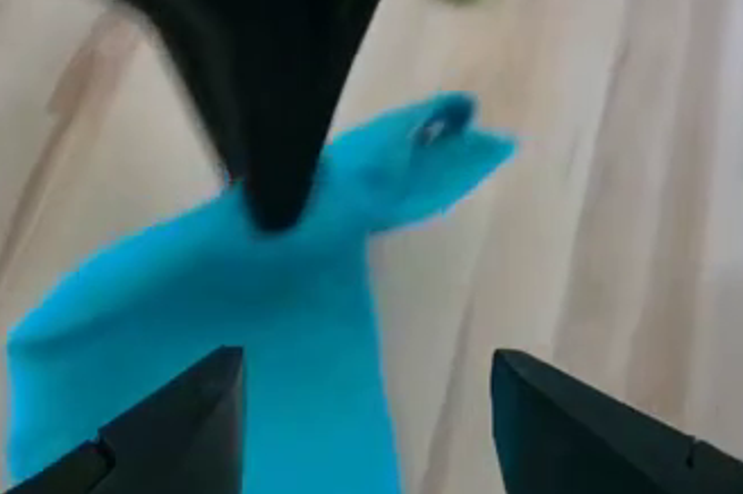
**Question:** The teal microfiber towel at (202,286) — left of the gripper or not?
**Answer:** yes

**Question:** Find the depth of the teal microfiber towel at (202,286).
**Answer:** 28.4 cm

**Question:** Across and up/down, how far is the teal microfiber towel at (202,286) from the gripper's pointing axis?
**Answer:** 5.0 cm to the left, then 5.4 cm down

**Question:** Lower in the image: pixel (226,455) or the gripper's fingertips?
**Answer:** pixel (226,455)

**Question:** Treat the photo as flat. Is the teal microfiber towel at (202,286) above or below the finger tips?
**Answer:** above

